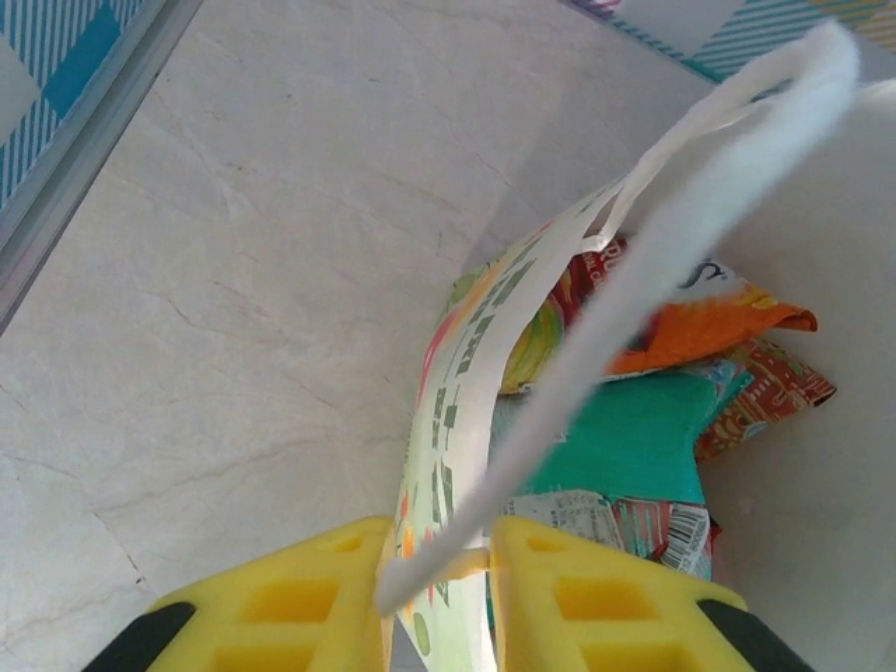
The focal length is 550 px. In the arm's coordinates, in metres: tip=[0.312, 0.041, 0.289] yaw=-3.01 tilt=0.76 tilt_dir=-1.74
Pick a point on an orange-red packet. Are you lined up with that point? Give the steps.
Orange-red packet: at (717, 311)
Going straight down, the gripper lands at: (326, 503)
Gap right in the picture ≈ 0.140 m
Gap up in the picture ≈ 0.077 m
Picture right, in the arm's axes = (cos(yaw), sin(yaw)) = (cos(-3.01), sin(-3.01)) = (-0.991, -0.131)
Picture up, in the arm's axes = (-sin(yaw), cos(yaw)) = (0.131, -0.991)
Move = gap right × picture right + gap up × picture up = 0.140 × (-0.991, -0.131) + 0.077 × (0.131, -0.991) = (-0.129, -0.095) m
New position = tip + move = (0.312, 0.041) + (-0.129, -0.095) = (0.183, -0.054) m
Distance to move = √((-0.129)² + (-0.095)²) = 0.160 m
Lined up (within 0.02 m)? 0.160 ≥ 0.02, so no
